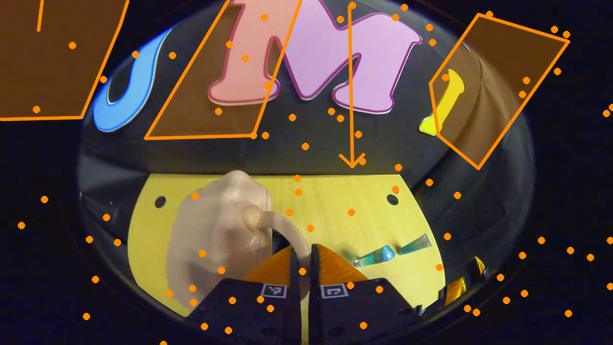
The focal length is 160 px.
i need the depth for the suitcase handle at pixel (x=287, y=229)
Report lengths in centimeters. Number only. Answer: 12.8
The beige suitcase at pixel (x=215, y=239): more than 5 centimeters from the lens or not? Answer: yes
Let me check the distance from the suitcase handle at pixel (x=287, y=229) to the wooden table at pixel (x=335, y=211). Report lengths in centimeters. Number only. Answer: 37.0
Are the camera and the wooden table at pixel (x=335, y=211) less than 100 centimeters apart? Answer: yes
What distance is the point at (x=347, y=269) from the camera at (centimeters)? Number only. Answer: 8.4
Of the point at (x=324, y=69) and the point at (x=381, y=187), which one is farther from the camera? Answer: point at (x=381, y=187)
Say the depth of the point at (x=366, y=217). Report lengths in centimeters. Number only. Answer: 46.6
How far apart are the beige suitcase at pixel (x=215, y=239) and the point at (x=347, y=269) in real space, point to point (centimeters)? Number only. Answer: 12.8
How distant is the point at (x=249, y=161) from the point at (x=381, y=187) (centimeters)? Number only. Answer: 51.2
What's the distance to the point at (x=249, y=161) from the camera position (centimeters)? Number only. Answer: 37.5
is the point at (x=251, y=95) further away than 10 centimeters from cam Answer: yes
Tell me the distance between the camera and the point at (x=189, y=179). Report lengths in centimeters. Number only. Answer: 42.3
